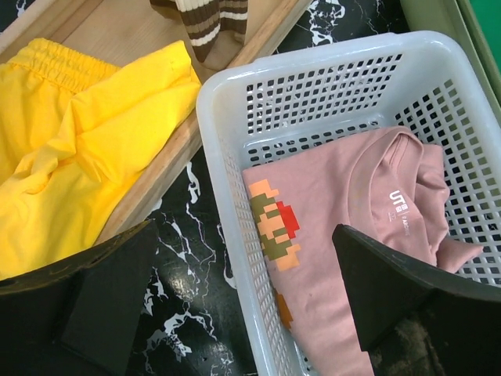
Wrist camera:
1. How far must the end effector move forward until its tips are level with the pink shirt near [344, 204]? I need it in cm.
about 11.0 centimeters
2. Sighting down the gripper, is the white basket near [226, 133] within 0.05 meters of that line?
no
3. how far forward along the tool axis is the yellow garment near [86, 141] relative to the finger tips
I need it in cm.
about 13.6 centimeters
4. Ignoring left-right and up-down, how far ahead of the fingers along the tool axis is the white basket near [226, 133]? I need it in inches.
about 6.4 inches
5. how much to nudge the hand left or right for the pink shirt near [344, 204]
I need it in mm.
96 millimeters right
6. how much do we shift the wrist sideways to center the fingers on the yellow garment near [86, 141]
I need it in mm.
154 millimeters left
